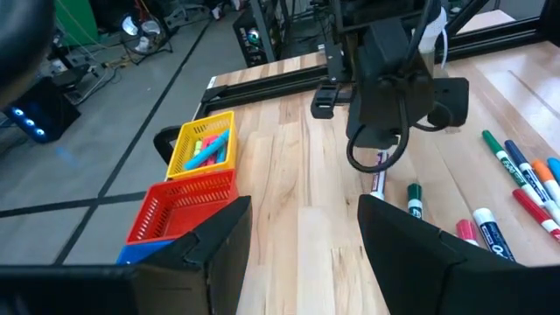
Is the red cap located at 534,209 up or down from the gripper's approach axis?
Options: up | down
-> down
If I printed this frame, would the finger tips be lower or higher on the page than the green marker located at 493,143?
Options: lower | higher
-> lower
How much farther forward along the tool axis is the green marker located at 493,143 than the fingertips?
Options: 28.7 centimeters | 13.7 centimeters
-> 28.7 centimeters
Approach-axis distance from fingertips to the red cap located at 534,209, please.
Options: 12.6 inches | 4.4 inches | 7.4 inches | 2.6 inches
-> 7.4 inches
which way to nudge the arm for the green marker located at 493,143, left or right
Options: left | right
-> right
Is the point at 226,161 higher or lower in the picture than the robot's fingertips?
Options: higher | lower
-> higher
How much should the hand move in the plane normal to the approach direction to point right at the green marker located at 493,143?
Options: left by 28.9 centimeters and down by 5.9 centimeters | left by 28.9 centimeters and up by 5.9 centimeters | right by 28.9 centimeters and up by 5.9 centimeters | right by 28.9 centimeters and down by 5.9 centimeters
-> right by 28.9 centimeters and down by 5.9 centimeters
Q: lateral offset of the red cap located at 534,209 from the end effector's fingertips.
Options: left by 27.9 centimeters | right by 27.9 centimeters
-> right by 27.9 centimeters
